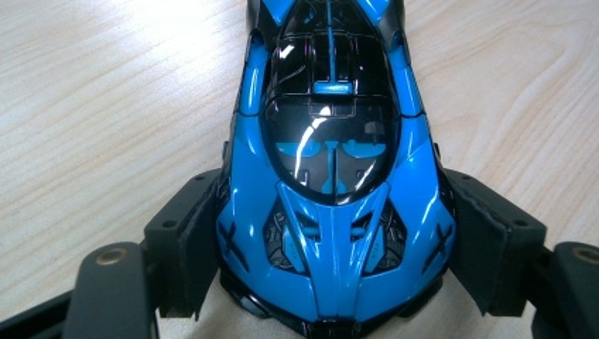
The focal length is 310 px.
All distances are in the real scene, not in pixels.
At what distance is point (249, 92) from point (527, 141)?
113mm

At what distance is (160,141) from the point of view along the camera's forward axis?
124 millimetres

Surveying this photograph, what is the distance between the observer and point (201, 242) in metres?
0.071

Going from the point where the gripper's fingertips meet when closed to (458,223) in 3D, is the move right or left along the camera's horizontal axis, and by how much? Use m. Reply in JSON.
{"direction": "right", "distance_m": 0.031}

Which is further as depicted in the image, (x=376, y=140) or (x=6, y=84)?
(x=6, y=84)

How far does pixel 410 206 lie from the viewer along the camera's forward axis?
75mm

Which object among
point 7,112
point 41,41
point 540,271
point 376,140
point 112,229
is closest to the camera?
point 540,271

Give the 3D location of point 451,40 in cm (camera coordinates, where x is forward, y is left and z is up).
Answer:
(15.5, -7.7, 6.6)

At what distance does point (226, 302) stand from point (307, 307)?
0.036 m

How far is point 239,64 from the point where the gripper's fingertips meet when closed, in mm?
77

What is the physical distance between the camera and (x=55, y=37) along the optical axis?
15.7cm

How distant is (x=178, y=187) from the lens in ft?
0.373

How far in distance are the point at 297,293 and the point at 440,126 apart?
95 mm

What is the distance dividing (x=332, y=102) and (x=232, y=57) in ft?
0.286

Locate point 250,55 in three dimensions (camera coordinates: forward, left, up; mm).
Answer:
(99, 16, 37)

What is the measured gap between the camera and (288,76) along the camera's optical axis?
86mm

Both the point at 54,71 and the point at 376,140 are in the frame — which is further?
the point at 54,71

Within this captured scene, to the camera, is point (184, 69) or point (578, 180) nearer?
point (578, 180)

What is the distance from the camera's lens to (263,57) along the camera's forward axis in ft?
0.320

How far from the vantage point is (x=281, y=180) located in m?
0.079

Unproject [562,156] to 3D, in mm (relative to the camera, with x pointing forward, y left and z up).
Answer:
(120, -104, 5)

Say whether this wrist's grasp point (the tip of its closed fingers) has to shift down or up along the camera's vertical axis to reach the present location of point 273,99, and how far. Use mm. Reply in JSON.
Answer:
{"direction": "up", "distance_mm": 27}

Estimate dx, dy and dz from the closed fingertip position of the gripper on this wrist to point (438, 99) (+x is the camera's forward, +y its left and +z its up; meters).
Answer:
(0.021, -0.052, 0.038)

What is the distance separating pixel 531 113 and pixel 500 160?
0.032 m

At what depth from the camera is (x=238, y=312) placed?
0.303 feet

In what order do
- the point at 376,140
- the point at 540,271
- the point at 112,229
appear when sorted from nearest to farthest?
the point at 540,271
the point at 376,140
the point at 112,229

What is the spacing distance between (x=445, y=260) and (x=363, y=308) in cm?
2.3
